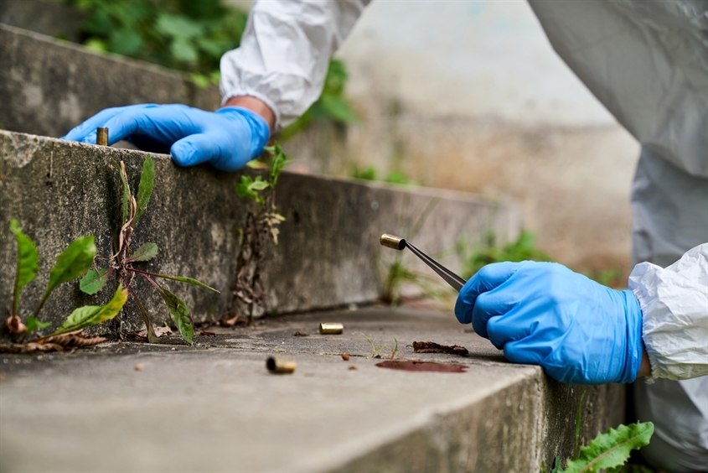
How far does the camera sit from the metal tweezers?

698 mm

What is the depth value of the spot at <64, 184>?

607 mm

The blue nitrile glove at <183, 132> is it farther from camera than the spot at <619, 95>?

No

